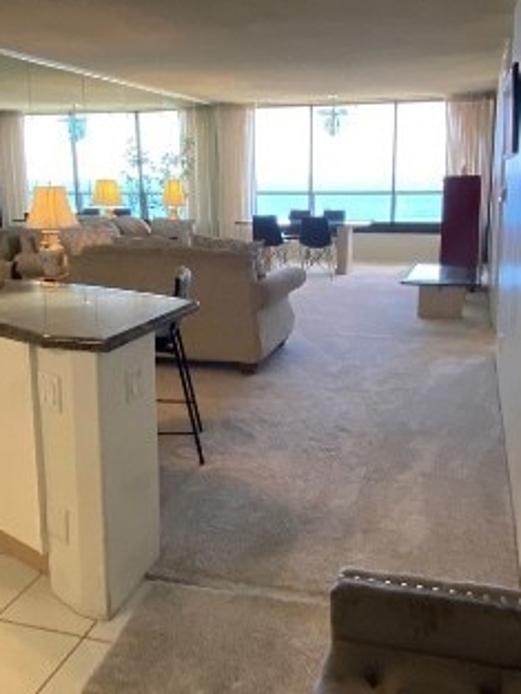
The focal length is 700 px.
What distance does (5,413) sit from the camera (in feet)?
7.80

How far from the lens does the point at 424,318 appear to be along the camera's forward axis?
6555 mm

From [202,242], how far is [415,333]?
2048 mm

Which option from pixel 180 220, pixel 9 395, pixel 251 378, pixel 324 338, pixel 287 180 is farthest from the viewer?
pixel 287 180

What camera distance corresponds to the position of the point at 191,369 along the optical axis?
504cm

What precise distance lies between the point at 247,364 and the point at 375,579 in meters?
3.45

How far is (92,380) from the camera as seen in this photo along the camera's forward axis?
2.12 metres

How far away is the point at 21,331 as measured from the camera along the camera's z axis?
220 centimetres

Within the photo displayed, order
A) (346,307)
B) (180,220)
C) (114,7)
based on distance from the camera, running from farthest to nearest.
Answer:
(180,220)
(346,307)
(114,7)

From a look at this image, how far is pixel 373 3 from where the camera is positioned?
12.8ft

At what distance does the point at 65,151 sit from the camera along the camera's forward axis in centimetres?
789

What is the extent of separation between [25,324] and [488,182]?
7.72 metres

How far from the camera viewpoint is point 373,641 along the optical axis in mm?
1504

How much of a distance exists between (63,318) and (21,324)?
0.49 feet

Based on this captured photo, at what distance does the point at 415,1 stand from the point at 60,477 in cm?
327

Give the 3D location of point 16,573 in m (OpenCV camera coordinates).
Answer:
(-0.88, 0.80, 2.58)

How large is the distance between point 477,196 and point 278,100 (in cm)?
359

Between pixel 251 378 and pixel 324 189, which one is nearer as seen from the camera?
pixel 251 378

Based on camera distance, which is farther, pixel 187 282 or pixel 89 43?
pixel 89 43

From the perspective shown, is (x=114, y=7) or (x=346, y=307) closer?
(x=114, y=7)

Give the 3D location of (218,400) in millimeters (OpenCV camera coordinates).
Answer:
(-263, 313, 4390)

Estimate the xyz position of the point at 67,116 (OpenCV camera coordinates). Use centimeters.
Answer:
(-218, -264, 773)

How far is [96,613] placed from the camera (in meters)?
2.32
